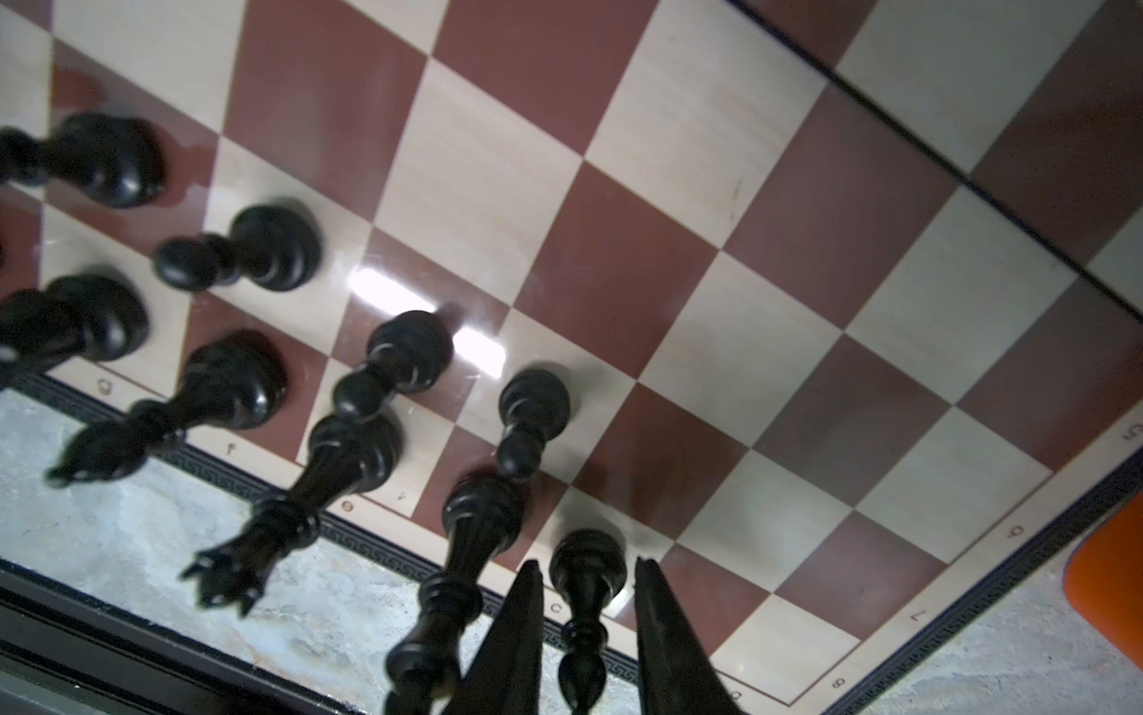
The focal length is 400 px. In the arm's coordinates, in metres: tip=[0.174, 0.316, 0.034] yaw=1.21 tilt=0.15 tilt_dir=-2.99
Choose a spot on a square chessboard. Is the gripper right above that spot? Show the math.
Square chessboard: at (807, 251)
Where the gripper would land: (583, 582)
Error right in the picture ≈ 0.043 m
Error up in the picture ≈ 0.070 m
Picture right, in the arm's axes = (cos(yaw), sin(yaw)) = (cos(1.21), sin(1.21)) = (0.353, 0.936)
Picture up, in the arm's axes = (-sin(yaw), cos(yaw)) = (-0.936, 0.353)
Move = error right × picture right + error up × picture up = 0.043 × (0.353, 0.936) + 0.070 × (-0.936, 0.353) = (-0.050, 0.065) m
New position = tip + move = (0.174, 0.316) + (-0.050, 0.065) = (0.124, 0.381) m
Distance to move = √((-0.050)² + 0.065²) = 0.082 m
Lined up (within 0.02 m)? 0.082 ≥ 0.02, so no
